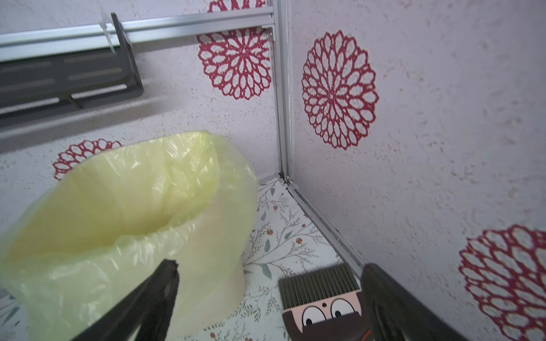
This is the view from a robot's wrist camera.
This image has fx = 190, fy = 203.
forward gap from the jaw tips along the gripper's pointing direction to the brush at column 325, row 314: 12.4 centimetres
lateral move to align with the brush at column 325, row 314: right by 9.6 centimetres
